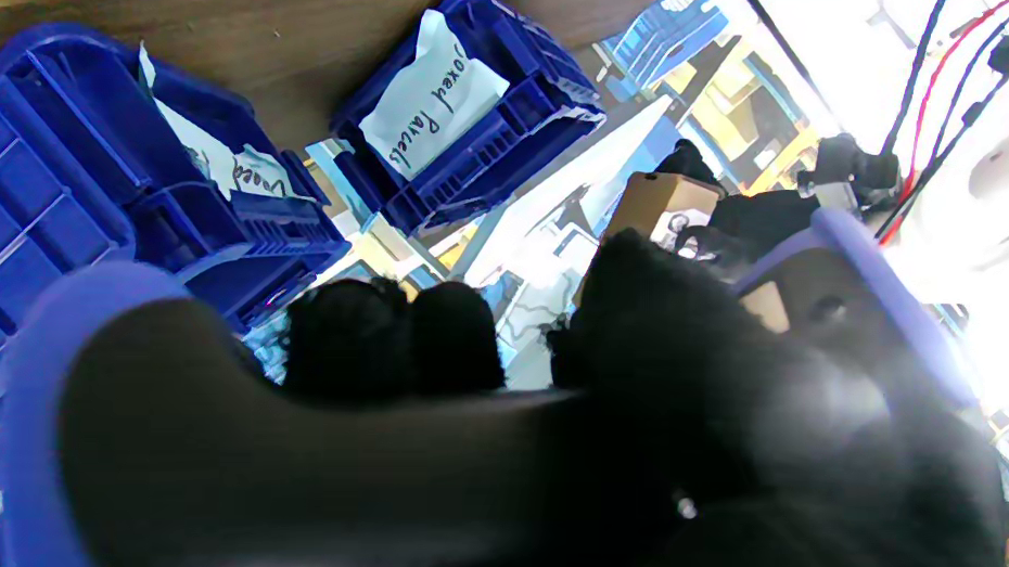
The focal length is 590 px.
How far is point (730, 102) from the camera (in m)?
1.09
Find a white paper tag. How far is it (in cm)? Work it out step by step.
Pixel: (444, 90)
Endpoints: (370, 145), (464, 54)
Apparent span = √((464 − 370)² + (145 − 54)²) = 131 px
Actual span ≈ 12.1 cm
Depth = focal length × actual span / apparent span = 590 × 12.1 / 131 = 54.5 cm
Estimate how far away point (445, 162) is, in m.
0.54
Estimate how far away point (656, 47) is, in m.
1.09
